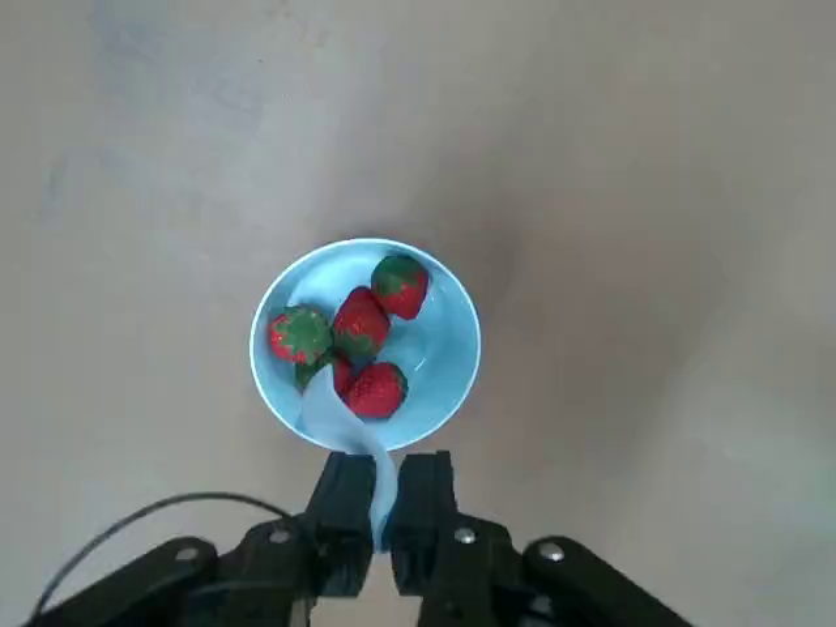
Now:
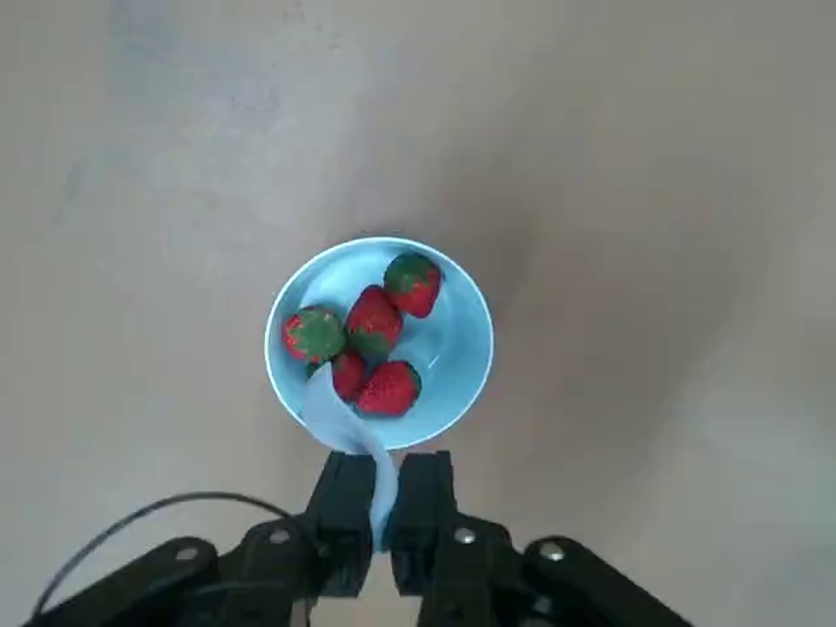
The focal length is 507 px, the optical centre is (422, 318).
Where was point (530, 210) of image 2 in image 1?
[518, 211]
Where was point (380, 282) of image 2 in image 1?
[368, 284]
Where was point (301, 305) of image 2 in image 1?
[287, 304]
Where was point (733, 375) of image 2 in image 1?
[720, 375]
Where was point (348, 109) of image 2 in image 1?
[334, 108]
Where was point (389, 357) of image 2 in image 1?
[376, 359]
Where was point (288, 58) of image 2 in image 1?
[273, 57]
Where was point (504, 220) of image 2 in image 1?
[492, 220]
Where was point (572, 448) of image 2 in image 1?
[561, 449]
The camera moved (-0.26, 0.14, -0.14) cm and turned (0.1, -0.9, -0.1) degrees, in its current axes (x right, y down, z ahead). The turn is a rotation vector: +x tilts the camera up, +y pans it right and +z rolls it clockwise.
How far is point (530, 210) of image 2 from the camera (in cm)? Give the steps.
Match in image 1: (518, 211)
Lens distortion: small
Corrected for the turn = (518, 211) rotated by (-0.1, 0.9, 0.1) degrees = (526, 212)
Disparity in x = 526 - 530 = -4 px, too small to triangulate
Depth ≈ 30.5 cm
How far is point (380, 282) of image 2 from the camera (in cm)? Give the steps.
Match in image 1: (368, 284)
Lens distortion: small
Corrected for the turn = (368, 284) rotated by (-0.1, 0.9, 0.1) degrees = (376, 285)
Disparity in x = 376 - 380 = -4 px, too small to triangulate
Depth ≈ 29.5 cm
